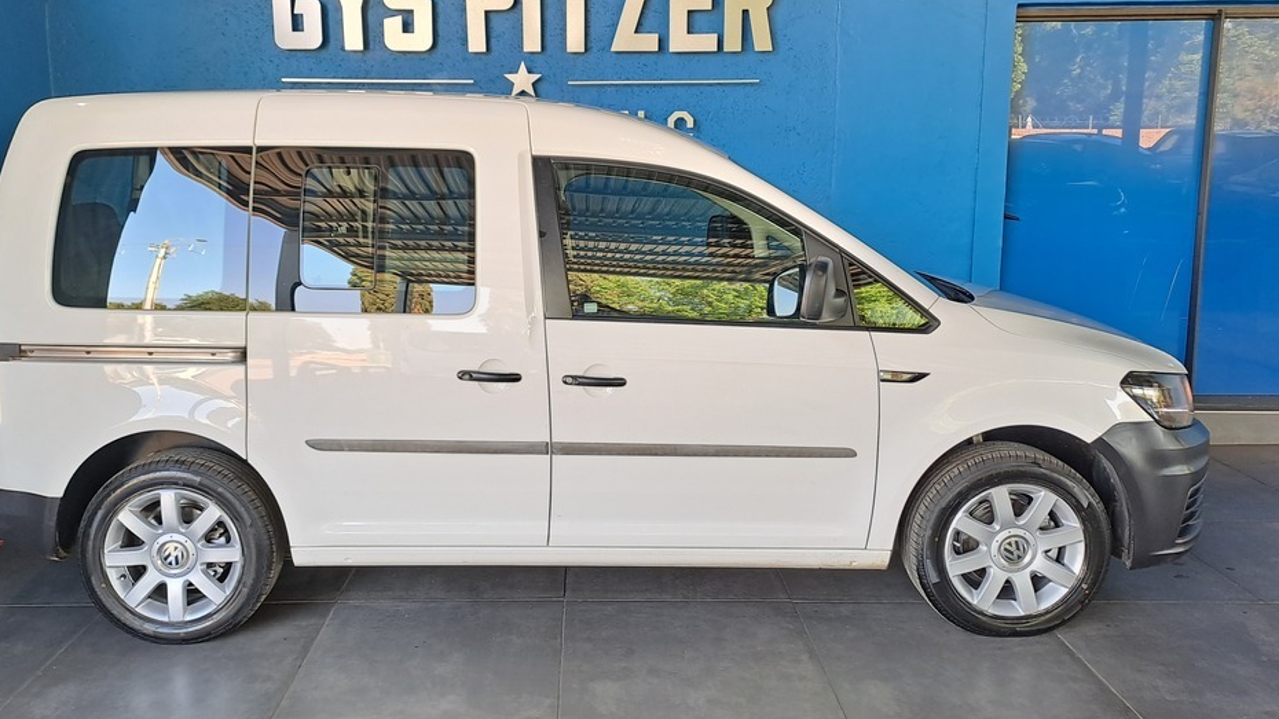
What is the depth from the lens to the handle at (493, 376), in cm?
313.0
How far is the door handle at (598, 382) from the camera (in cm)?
313.3
